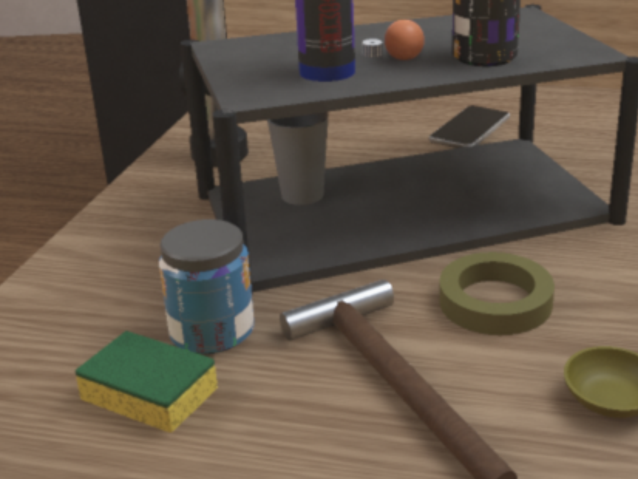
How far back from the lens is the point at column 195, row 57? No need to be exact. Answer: approx. 98 cm
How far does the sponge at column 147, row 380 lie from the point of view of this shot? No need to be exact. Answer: approx. 75 cm
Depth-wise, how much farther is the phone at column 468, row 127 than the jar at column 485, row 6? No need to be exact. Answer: approx. 38 cm
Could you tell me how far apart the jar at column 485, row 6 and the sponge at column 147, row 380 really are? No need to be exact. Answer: approx. 48 cm
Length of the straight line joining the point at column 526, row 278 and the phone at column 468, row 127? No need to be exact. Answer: approx. 41 cm
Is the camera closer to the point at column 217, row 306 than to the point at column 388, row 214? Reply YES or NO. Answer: YES
